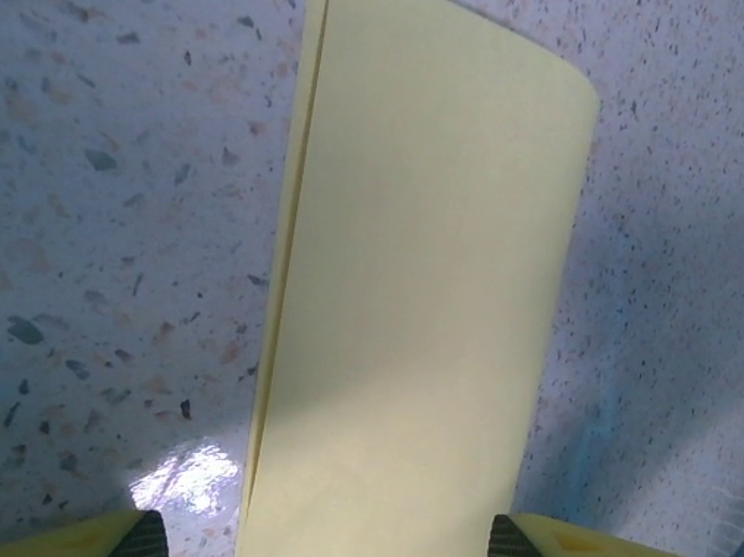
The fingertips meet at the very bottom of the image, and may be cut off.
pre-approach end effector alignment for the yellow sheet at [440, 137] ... 0.025 metres right and 0.054 metres up
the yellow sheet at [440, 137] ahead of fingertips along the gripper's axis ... 0.066 metres
